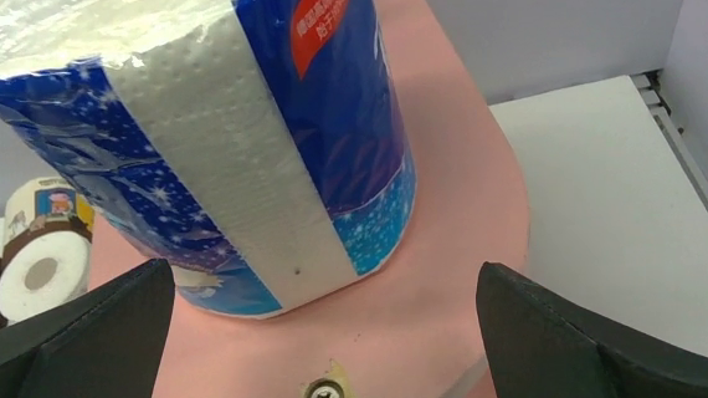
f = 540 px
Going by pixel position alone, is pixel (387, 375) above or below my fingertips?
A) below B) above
A)

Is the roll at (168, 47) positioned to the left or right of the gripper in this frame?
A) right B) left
B)

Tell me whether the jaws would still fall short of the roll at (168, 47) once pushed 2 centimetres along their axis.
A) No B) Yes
A)

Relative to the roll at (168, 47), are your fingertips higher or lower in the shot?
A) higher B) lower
B)

